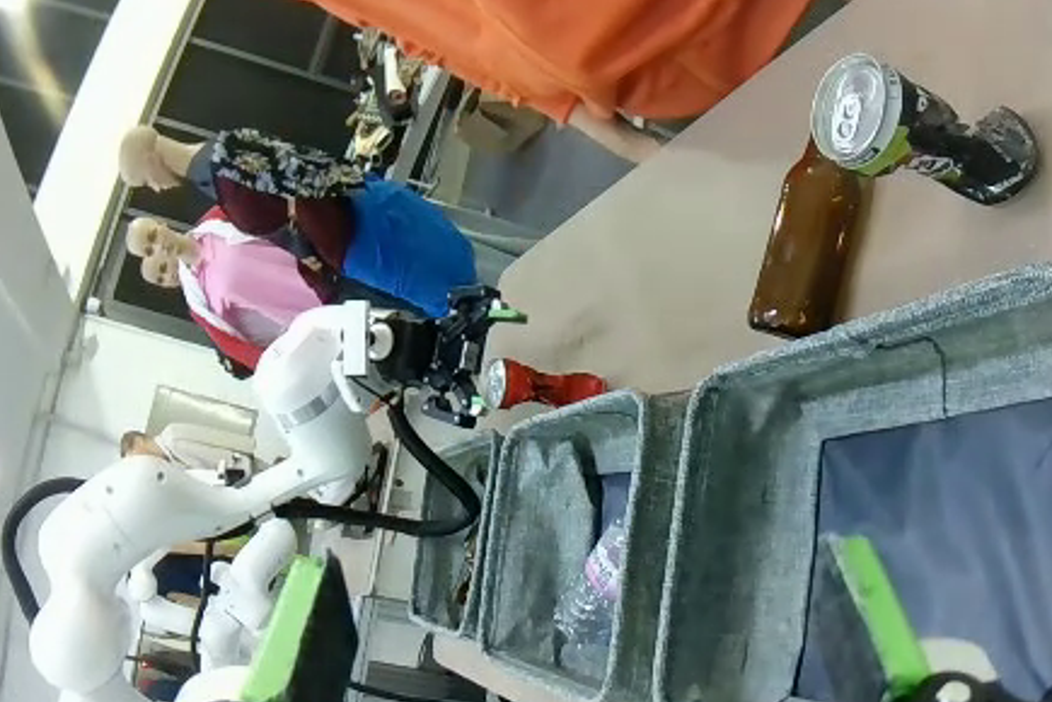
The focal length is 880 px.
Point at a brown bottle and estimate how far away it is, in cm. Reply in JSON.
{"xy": [813, 231], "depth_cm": 55.9}
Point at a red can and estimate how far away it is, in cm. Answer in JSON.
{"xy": [513, 383], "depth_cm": 85.7}
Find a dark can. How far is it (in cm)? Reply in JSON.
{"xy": [879, 124], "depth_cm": 38.9}
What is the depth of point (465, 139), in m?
4.30
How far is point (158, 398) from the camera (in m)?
5.61
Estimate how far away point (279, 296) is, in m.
2.82
